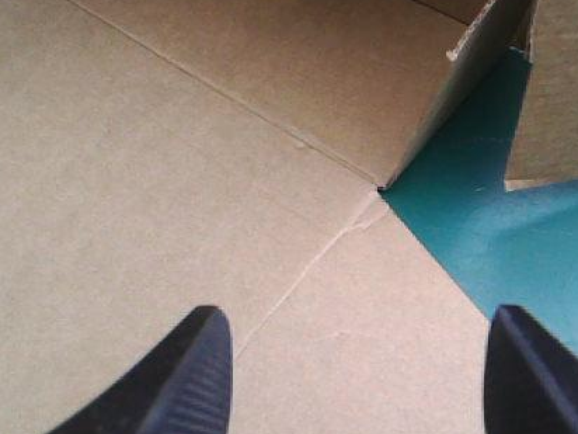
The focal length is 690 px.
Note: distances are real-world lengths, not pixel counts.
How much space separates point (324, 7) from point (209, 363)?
0.261m

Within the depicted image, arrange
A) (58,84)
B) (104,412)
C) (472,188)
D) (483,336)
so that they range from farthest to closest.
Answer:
(58,84), (472,188), (483,336), (104,412)

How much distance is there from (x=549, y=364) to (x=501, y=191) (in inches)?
7.31

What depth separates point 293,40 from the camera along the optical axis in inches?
12.89

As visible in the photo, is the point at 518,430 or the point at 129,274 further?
the point at 129,274

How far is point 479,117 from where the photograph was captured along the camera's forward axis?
29.1cm

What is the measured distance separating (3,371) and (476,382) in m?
0.168

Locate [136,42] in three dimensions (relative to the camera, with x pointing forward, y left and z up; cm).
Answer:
(34.1, 7.4, 8.5)

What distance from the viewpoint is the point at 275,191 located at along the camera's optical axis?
0.286m

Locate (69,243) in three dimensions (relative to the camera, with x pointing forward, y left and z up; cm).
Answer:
(28.7, 8.7, -1.0)

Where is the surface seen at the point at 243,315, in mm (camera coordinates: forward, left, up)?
(261, 17, -36)

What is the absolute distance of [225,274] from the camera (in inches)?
10.65

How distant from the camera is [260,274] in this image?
0.268 m

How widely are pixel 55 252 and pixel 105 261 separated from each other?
0.86 inches

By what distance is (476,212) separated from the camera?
10.56 inches

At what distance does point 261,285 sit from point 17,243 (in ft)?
0.335

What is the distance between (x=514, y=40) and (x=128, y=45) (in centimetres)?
18.3

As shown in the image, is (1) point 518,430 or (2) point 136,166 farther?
(2) point 136,166

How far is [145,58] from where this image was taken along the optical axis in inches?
13.13

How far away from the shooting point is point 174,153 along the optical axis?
30.3 cm

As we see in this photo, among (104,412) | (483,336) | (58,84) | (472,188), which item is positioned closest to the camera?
(104,412)

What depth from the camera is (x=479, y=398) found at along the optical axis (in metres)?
0.234

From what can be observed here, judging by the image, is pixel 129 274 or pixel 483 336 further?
pixel 129 274
